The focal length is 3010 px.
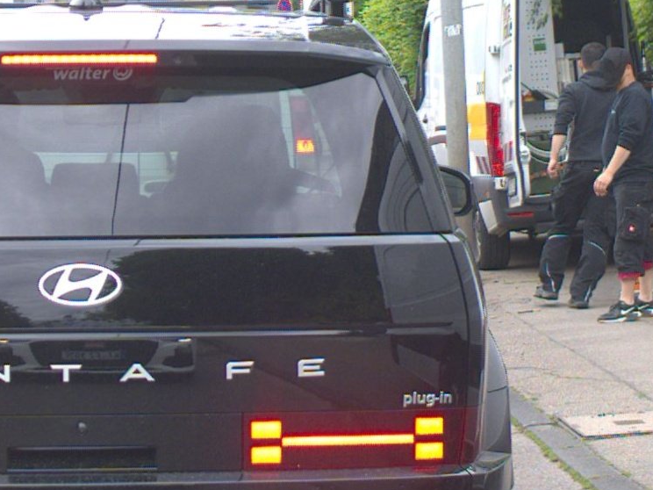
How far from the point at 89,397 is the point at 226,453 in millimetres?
308

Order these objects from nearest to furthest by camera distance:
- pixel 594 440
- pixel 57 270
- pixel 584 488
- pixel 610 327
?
pixel 57 270 → pixel 584 488 → pixel 594 440 → pixel 610 327

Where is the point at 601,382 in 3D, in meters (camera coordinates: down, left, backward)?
(0.69, -1.40, -15.48)

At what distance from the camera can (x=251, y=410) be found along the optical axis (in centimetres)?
605

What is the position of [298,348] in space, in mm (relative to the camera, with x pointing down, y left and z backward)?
(206, 56, -6049)

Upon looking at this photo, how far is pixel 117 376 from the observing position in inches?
239

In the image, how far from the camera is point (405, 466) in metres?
6.11

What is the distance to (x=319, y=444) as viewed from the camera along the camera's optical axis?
6170 mm

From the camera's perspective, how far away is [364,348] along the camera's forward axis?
6.02m

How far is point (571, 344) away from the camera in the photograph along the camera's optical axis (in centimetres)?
1777

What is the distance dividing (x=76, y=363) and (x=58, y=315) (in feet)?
0.49

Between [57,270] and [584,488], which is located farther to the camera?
[584,488]

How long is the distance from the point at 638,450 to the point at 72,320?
710cm

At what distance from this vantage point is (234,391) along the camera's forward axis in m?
6.03

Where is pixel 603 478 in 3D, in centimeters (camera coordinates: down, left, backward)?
(91, -109, -1199)

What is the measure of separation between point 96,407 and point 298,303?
1.49 feet

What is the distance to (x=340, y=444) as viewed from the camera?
20.2 ft

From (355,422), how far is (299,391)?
0.43 ft

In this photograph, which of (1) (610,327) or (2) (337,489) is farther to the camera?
(1) (610,327)

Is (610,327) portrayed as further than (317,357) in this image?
Yes

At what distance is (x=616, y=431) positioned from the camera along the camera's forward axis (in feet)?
43.5

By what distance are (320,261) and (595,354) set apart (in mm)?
11024

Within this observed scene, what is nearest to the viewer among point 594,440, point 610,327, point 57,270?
point 57,270
